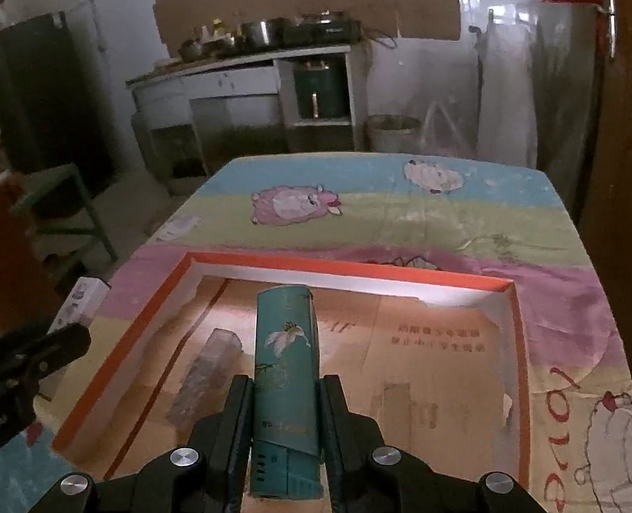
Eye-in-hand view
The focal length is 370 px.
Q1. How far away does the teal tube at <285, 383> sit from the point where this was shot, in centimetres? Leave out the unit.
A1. 11.6

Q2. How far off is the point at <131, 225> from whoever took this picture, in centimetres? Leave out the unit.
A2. 187.7

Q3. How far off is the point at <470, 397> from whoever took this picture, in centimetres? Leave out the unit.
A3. 22.0

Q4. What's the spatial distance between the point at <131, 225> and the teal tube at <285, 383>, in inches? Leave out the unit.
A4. 80.5

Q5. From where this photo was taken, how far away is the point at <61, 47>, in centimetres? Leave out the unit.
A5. 184.0

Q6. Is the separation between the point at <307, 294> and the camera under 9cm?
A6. no

